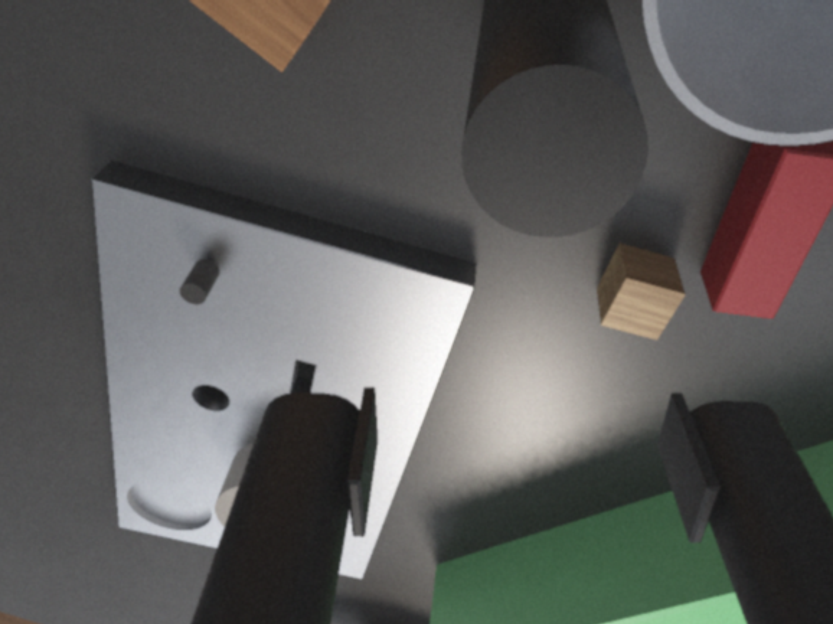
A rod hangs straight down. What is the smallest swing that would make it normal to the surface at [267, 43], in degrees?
0

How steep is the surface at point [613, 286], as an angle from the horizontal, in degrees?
89

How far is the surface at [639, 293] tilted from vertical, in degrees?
90

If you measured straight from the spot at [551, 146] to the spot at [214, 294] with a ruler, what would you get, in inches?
6.3

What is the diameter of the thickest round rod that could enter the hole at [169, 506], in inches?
1.6

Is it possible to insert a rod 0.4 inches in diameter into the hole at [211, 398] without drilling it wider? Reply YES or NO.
YES

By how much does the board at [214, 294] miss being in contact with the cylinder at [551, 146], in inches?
2.7

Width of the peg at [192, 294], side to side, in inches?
0.3

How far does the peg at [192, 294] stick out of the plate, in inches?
0.5

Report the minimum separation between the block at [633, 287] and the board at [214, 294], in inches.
1.7

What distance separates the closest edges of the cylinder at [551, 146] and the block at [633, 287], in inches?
2.5

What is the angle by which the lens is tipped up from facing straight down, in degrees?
39

